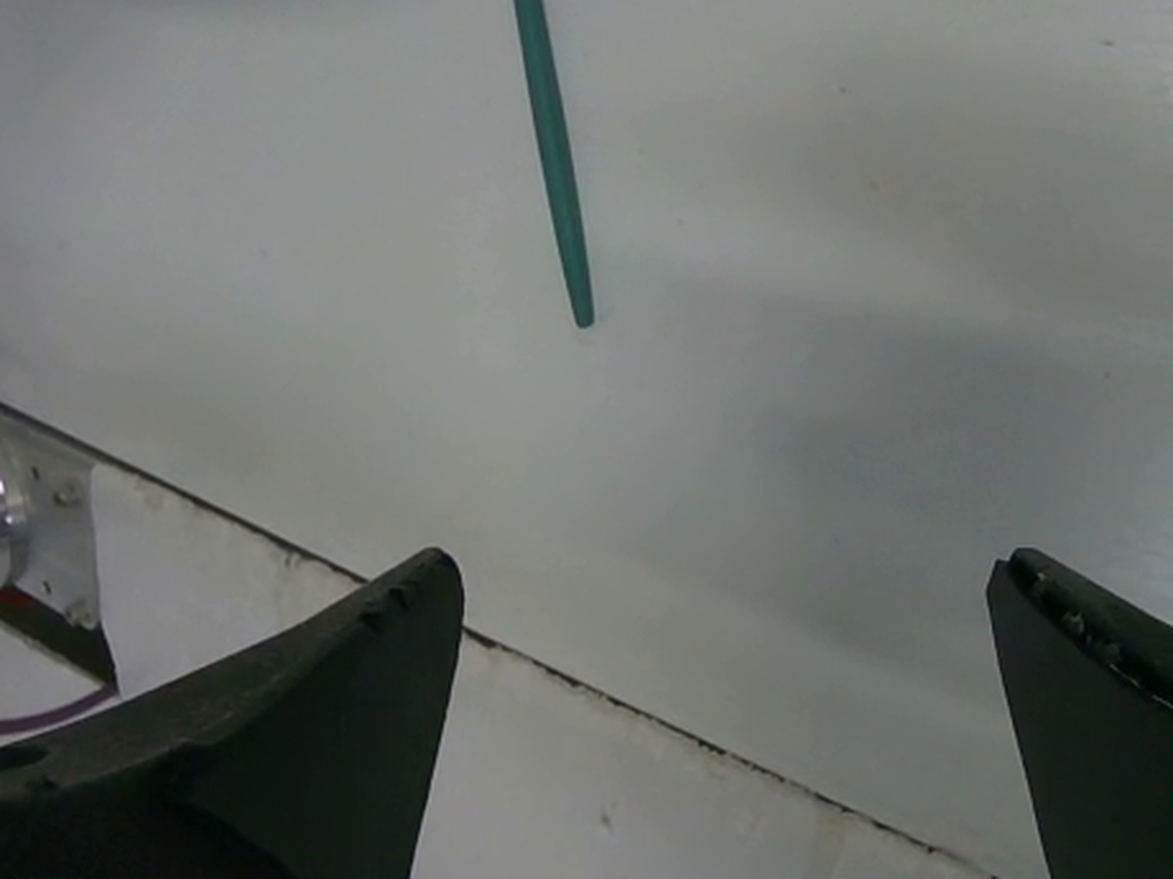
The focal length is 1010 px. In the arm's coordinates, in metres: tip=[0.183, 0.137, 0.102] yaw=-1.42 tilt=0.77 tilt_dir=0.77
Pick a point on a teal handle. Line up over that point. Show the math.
Teal handle: at (536, 77)
Spot straight below the gripper: (961, 408)
Offset right in the image ≈ -0.124 m
Offset up in the image ≈ 0.084 m
Image right, in the arm's axes = (cos(yaw), sin(yaw)) = (cos(-1.42), sin(-1.42)) = (0.150, -0.989)
Image up, in the arm's axes = (-sin(yaw), cos(yaw)) = (0.989, 0.150)
Move = offset right × image right + offset up × image up = -0.124 × (0.150, -0.989) + 0.084 × (0.989, 0.150) = (0.064, 0.135) m
Target = tip + move = (0.183, 0.137) + (0.064, 0.135) = (0.247, 0.272) m
Length of the move = √(0.064² + 0.135²) = 0.149 m
Lined up to begin with (within 0.02 m)? 0.149 ≥ 0.02, so no
